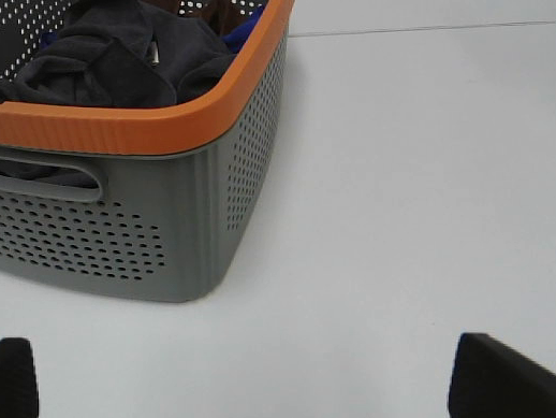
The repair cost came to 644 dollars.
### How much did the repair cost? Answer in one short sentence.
The repair cost 644 dollars.

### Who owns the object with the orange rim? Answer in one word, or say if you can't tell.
Unknown

### my fingertips and the grey basket at [118, 130]: how far apart?
18.3 centimetres.

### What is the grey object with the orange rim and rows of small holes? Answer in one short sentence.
It is a plastic laundry basket.

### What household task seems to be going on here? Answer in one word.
Laundry

### Figure out the three-component gripper-frame offset to the spot at [118, 53].
10.2 centimetres to the left; 5.6 centimetres up; 38.2 centimetres forward.

